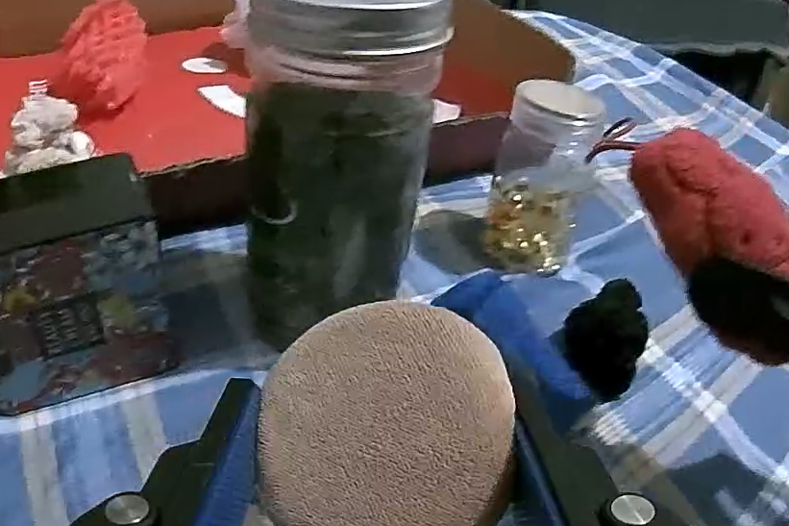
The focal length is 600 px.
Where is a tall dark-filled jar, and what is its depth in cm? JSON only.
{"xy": [345, 53], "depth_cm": 13.9}
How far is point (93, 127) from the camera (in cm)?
29.9
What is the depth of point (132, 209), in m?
0.156
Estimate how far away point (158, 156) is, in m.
0.283
